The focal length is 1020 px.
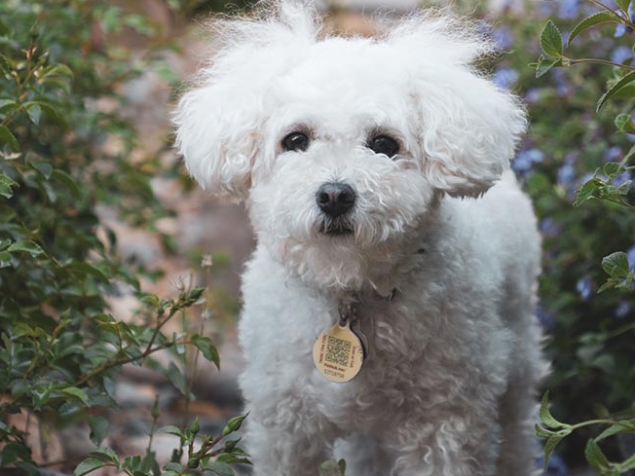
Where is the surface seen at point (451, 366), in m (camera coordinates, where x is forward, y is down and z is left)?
(2.53, 0.32, -0.33)

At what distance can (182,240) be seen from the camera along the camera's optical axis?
20.7 feet

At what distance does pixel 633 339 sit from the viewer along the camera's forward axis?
3662 millimetres

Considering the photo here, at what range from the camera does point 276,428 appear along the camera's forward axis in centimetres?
266

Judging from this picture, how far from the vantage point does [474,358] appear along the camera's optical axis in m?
2.56

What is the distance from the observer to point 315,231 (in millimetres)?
2304

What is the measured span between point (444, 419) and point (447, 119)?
748mm

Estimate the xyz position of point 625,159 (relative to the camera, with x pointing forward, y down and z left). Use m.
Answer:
(2.16, -0.17, -0.66)

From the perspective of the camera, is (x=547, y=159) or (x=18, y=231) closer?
(x=18, y=231)

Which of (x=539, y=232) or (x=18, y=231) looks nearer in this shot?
(x=18, y=231)

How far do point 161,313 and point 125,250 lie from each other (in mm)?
3231

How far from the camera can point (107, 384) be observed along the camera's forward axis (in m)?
2.70

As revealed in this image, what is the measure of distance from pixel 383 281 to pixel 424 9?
0.84 metres

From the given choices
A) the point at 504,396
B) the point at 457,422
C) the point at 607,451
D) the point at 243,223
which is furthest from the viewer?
the point at 243,223

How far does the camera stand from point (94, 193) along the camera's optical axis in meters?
3.68

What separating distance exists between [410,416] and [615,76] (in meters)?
1.10

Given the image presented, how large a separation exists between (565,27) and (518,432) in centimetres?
216

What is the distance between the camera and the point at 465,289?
8.53 ft

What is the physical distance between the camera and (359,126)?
2391 millimetres

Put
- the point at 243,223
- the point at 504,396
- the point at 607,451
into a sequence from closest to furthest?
the point at 504,396
the point at 607,451
the point at 243,223

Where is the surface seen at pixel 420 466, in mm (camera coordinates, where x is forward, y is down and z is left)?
(2582, 582, -261)

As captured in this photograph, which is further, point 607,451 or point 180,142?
point 607,451

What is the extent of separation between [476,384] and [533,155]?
1618 millimetres
